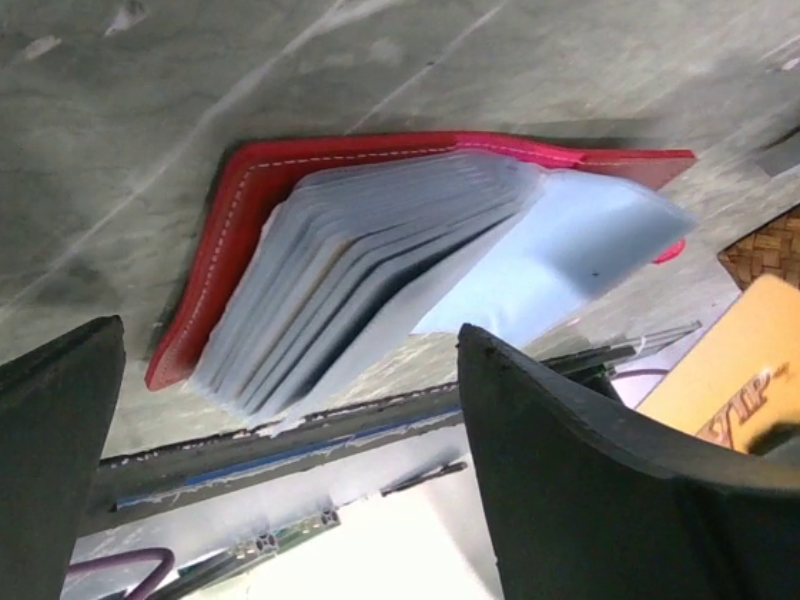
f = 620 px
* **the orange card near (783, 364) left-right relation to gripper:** Right
